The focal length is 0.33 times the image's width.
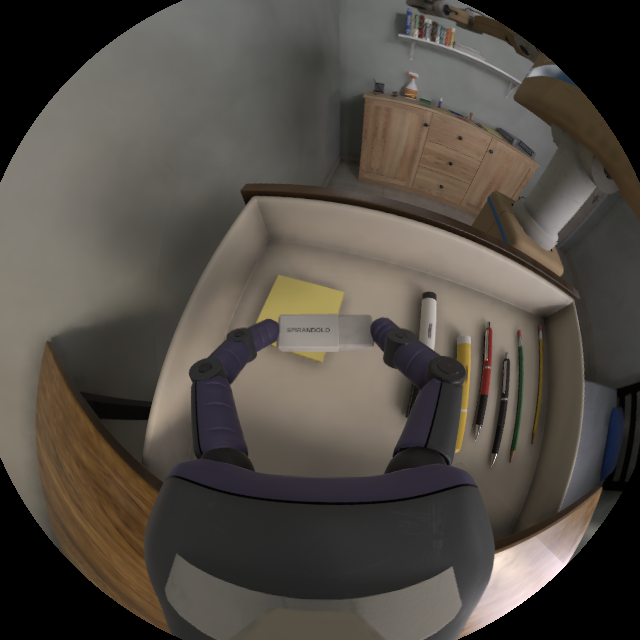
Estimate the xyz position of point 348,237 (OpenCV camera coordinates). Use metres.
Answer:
(0.032, -0.093, 0.222)

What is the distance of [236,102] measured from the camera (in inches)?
13.86

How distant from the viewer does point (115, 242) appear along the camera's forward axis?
247 mm

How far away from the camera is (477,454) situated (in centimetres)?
15.2

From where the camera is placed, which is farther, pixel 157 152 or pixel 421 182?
pixel 421 182

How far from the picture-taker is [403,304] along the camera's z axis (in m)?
0.219

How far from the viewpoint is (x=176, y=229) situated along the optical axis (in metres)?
0.401

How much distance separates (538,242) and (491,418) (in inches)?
13.80

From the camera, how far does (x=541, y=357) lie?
17.6 centimetres

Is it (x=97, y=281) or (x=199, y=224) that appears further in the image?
(x=199, y=224)

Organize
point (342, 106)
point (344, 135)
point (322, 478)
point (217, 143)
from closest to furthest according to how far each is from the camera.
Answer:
1. point (322, 478)
2. point (217, 143)
3. point (342, 106)
4. point (344, 135)

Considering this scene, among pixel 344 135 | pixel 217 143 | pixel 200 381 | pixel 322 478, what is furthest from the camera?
pixel 344 135

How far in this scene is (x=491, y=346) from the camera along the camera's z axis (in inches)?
7.31

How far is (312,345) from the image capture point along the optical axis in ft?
0.422

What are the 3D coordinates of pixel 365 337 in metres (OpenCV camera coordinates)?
(0.029, 0.011, 0.129)

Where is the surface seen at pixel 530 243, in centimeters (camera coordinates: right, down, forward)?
(39.0, -14.2, 22.8)

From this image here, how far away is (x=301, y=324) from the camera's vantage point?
0.439 ft

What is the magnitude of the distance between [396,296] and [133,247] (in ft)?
1.625

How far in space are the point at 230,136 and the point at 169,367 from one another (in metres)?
0.676

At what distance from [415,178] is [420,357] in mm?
1963

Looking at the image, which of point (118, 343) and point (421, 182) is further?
point (421, 182)

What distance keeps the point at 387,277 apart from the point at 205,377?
0.213 meters

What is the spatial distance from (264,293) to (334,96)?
6.390 ft
